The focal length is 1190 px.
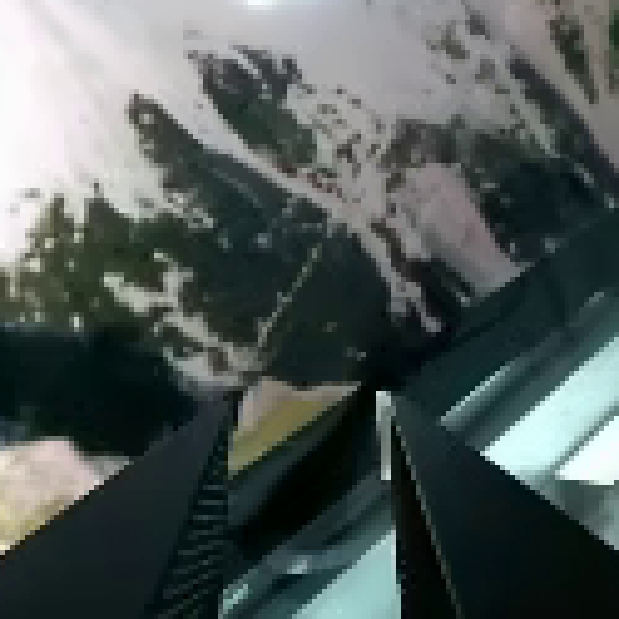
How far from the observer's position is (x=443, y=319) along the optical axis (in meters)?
0.700

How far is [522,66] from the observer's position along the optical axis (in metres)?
0.787

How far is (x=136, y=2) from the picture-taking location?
1.924 ft

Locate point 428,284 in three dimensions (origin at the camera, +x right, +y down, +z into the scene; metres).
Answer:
(0.069, -0.015, 0.696)

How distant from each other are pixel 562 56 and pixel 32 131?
423 millimetres

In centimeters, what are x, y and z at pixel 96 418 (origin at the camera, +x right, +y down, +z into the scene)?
(-9.6, 4.9, 53.9)

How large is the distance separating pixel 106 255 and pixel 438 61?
28.0cm

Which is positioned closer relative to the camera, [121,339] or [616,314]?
[121,339]

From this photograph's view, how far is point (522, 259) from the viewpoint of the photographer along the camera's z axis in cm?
75.7

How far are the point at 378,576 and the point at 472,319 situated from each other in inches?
7.30

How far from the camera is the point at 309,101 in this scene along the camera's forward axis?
2.150 ft

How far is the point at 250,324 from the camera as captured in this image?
60.5 cm

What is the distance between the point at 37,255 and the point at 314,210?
0.172m

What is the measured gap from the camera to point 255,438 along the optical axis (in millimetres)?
596

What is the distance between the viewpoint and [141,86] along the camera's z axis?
1.906 ft

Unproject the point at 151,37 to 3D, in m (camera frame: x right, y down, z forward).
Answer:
(-0.079, -0.136, 0.590)

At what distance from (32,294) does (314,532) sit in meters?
0.187

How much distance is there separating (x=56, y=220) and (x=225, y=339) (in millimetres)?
106

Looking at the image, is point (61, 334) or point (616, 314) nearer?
point (61, 334)

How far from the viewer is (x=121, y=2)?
580 mm
